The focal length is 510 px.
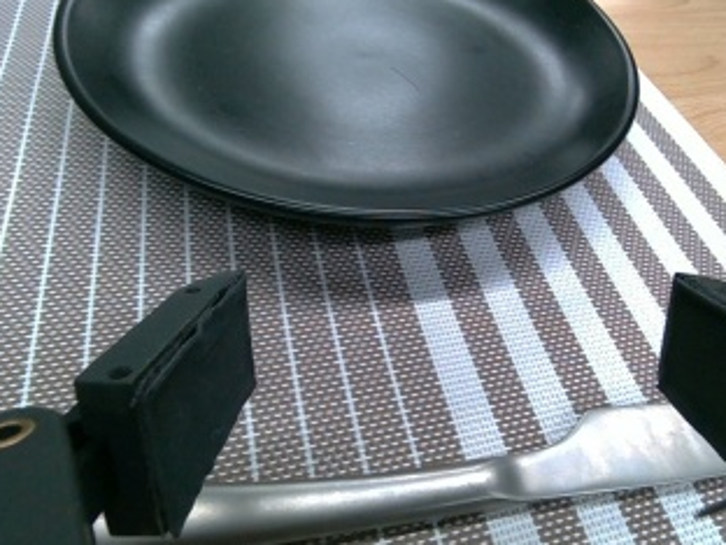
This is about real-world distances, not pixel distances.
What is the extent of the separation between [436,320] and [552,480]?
5.3 centimetres

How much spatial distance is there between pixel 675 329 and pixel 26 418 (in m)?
0.100

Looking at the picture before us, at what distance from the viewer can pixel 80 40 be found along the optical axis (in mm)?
176

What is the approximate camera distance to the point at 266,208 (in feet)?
0.446

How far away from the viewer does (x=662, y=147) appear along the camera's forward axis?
0.204 metres

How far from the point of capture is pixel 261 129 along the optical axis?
0.181 meters

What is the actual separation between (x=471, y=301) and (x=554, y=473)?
54mm

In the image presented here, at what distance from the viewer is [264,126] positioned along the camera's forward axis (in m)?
0.182

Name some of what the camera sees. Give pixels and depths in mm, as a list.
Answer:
- silver knife (478, 480): 119 mm

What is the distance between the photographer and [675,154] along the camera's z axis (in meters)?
0.202

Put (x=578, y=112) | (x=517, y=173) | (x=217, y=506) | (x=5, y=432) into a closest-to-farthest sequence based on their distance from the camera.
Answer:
(x=5, y=432), (x=217, y=506), (x=517, y=173), (x=578, y=112)

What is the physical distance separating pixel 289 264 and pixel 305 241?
0.010 m

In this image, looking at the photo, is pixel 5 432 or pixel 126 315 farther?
pixel 126 315

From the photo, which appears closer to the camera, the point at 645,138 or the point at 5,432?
the point at 5,432

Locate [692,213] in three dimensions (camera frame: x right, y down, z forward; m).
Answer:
(0.126, -0.023, 0.182)

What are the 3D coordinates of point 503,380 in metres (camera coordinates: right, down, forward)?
(0.039, 0.030, 0.138)

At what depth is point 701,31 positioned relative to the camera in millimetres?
269

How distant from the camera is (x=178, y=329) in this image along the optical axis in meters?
0.077
